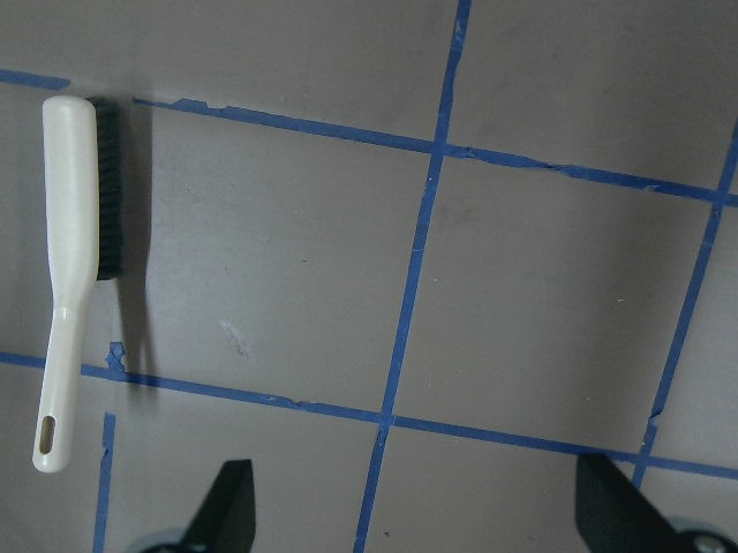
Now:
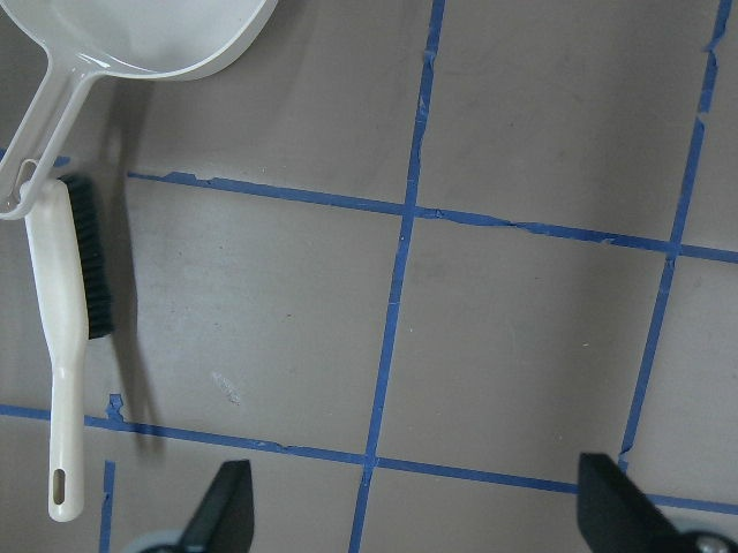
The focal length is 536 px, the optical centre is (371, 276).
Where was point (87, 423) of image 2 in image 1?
[84, 372]
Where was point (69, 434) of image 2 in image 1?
[65, 379]
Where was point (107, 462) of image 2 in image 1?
[108, 415]
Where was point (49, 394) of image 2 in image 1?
[46, 339]
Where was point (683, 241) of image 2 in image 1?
[731, 190]
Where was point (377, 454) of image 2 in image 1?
[394, 412]
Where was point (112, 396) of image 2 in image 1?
[113, 344]
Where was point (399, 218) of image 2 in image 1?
[427, 156]
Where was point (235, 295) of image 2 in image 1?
[247, 237]
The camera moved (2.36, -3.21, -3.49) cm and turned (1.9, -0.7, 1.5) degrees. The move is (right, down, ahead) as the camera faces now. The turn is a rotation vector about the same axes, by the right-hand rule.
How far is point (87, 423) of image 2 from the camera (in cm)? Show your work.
Match in image 1: (84, 372)
Lens distortion: small
Corrected for the turn = (84, 372) rotated by (-1.9, 0.7, -1.5) degrees = (93, 397)
Shift in y = 397 - 423 = -26 px
Pixels from centre = 397 - 276 = 121 px
Depth = (focal length · move down - pixels from centre · move ahead) / shift = (536 · (-3.21) - 121 · (-3.49)) / (-26) = (-1720.56 - (-422.29)) / (-26) = -1298.27 / (-26) = 49.9 cm
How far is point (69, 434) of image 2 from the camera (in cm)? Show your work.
Match in image 1: (65, 379)
Lens distortion: small
Corrected for the turn = (65, 379) rotated by (-1.9, 0.7, -1.5) degrees = (74, 405)
Shift in y = 405 - 434 = -29 px
Pixels from centre = 405 - 276 = 129 px
Depth = (focal length · move down - pixels from centre · move ahead) / shift = (536 · (-3.21) - 129 · (-3.49)) / (-29) = (-1720.56 - (-450.21)) / (-29) = -1270.35 / (-29) = 43.8 cm
